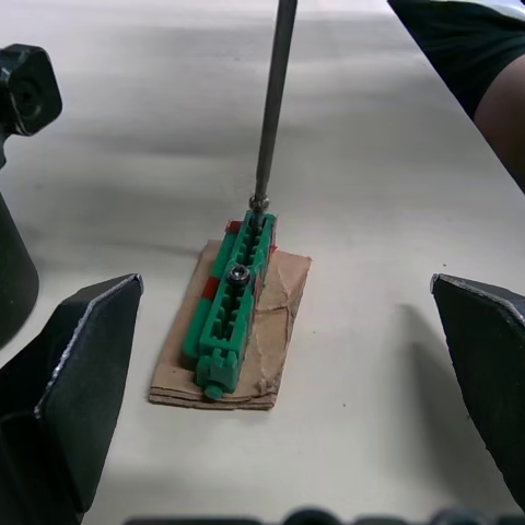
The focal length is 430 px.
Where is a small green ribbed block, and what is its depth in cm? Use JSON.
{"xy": [214, 343], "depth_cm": 8.5}
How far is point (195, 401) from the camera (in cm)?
9.5
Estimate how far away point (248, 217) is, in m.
0.10
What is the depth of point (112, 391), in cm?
8.5
